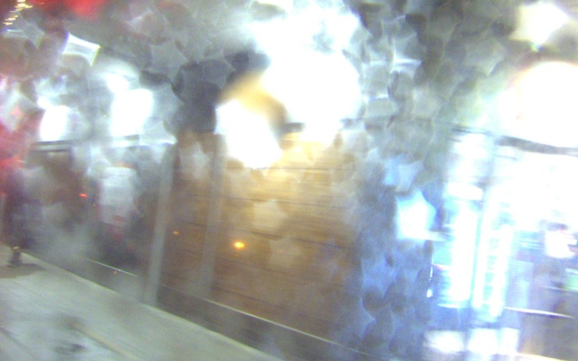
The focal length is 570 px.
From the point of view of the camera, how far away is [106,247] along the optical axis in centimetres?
952

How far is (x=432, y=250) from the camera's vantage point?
17.3ft

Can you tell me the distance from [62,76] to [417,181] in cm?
778

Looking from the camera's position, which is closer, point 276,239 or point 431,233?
point 431,233

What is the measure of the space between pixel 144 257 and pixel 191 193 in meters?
1.35

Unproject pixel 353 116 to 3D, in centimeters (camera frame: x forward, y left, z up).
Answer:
(573, -63, 60)

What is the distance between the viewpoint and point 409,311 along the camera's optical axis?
5169 mm

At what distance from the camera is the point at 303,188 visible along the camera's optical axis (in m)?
6.17

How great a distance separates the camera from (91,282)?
9569 mm

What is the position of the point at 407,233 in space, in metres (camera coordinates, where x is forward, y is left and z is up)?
(5.18, -1.06, -0.47)

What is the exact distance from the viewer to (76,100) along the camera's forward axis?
37.6 ft

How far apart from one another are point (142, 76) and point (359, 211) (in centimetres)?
537

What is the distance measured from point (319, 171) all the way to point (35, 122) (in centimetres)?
996

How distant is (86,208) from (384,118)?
7.02 m

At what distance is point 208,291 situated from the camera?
281 inches

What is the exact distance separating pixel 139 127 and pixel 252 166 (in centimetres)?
315

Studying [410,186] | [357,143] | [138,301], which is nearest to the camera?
[410,186]

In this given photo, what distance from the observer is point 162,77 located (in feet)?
27.4

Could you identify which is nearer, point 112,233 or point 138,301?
point 138,301

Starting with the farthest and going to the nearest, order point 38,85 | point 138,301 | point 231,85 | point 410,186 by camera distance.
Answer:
point 38,85 > point 138,301 > point 231,85 > point 410,186

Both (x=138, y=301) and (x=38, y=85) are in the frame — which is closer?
(x=138, y=301)

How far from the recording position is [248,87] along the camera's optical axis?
713cm

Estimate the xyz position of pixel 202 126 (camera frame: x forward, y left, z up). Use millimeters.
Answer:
(7813, 1182, 702)
